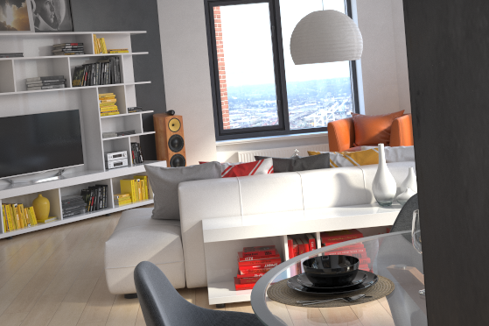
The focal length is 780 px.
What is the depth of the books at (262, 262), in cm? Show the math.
Endpoints: (238, 263), (281, 260)
Physical size: about 27.4 cm
Apparent size = sqrt((281 - 238)^2 + (263 - 260)^2) = 43 px
Distance = focal length * physical size / apparent size = 780 * 27.4 / 43 = 497.0 cm
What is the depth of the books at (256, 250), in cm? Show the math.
Endpoints: (238, 253), (276, 250)
Physical size: about 24.6 cm
Apparent size = sqrt((276 - 238)^2 + (253 - 250)^2) = 38 px
Distance = focal length * physical size / apparent size = 780 * 24.6 / 38 = 504.9 cm
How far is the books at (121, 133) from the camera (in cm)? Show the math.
Endpoints: (102, 136), (135, 131)
Physical size: about 39.3 cm
Apparent size = sqrt((135 - 102)^2 + (136 - 131)^2) = 33 px
Distance = focal length * physical size / apparent size = 780 * 39.3 / 33 = 928.9 cm
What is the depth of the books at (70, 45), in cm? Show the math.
Endpoints: (52, 46), (83, 44)
Physical size: about 35.1 cm
Apparent size = sqrt((83 - 52)^2 + (46 - 44)^2) = 31 px
Distance = focal length * physical size / apparent size = 780 * 35.1 / 31 = 883.2 cm
